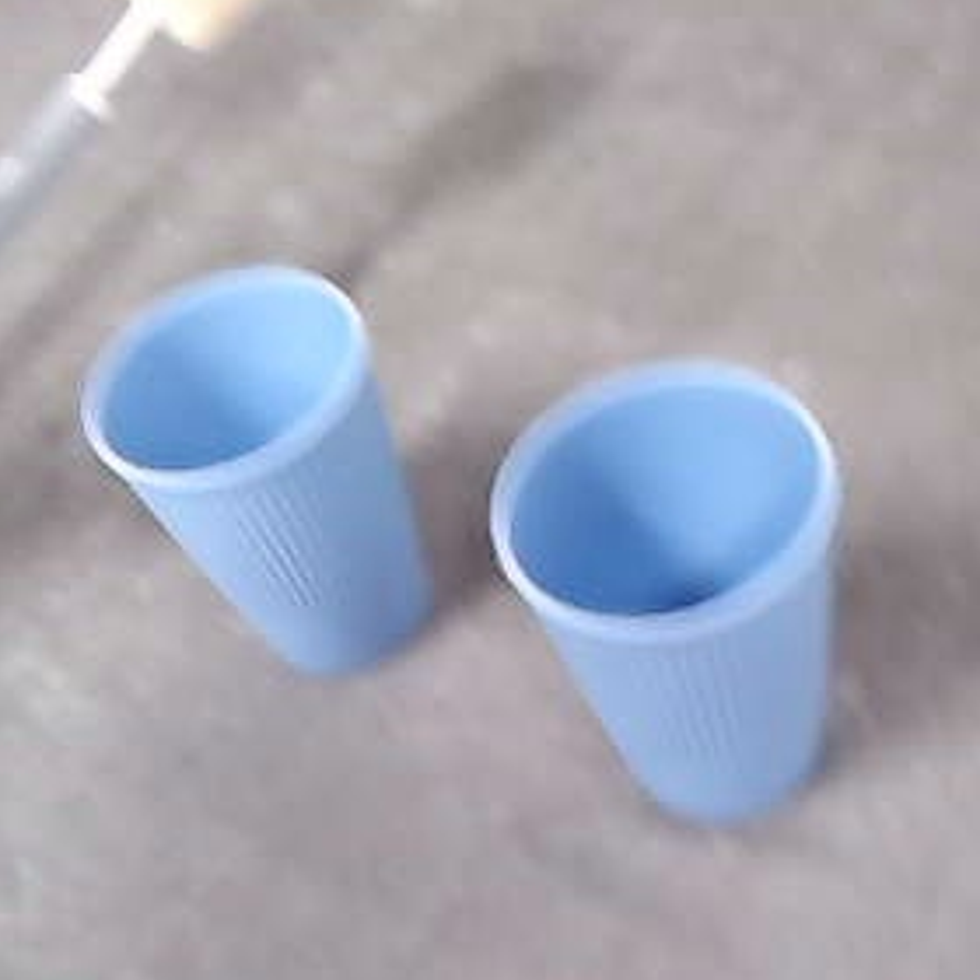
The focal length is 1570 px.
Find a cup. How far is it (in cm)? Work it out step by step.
Location: (236, 418)
Edges: (158, 304), (429, 606)
Span in pixels = √((429 − 158)² + (606 − 304)²) = 406 px
Real span ≈ 12.2 cm
Depth = focal length × real span ÷ span in pixels = 1570 × 12.2 ÷ 406 = 47.2 cm
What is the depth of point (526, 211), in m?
0.619
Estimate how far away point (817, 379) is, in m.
0.531
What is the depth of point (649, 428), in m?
0.406
